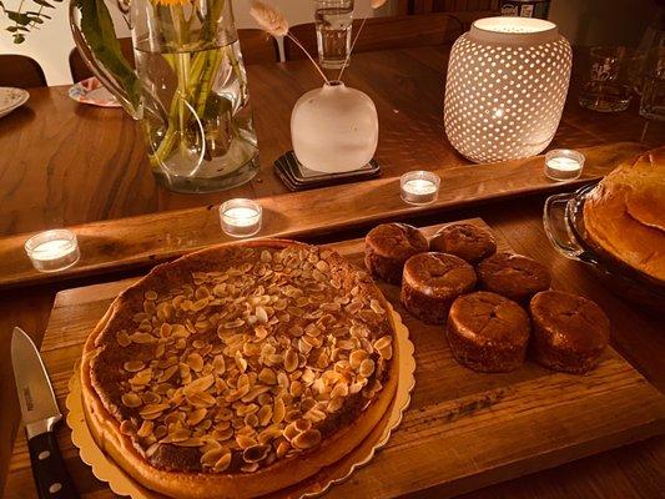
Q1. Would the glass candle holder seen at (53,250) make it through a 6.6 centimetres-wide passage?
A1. yes

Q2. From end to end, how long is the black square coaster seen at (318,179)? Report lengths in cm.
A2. 12.4

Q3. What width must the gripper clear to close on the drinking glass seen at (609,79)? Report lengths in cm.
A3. 6.6

